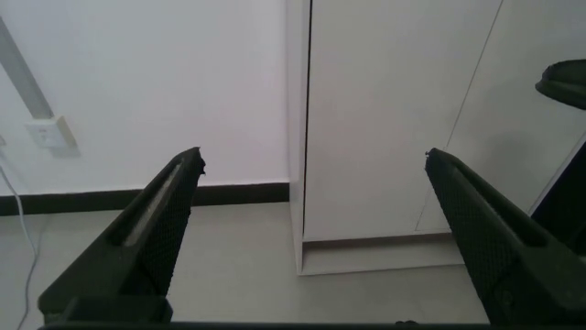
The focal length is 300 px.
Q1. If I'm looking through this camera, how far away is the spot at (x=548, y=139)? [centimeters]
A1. 57.0 centimeters

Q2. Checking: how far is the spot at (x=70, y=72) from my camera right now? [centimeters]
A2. 70.8 centimeters

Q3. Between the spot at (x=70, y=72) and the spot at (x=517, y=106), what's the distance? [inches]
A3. 37.8 inches

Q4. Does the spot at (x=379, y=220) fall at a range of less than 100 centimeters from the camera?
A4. yes

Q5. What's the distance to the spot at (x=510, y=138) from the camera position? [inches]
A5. 22.1 inches

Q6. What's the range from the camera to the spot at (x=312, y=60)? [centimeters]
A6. 44.3 centimeters

